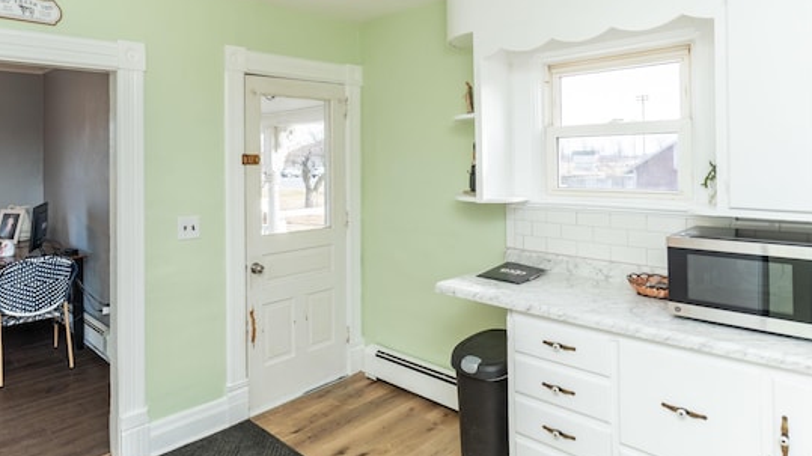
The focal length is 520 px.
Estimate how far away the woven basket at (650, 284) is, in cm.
214.6
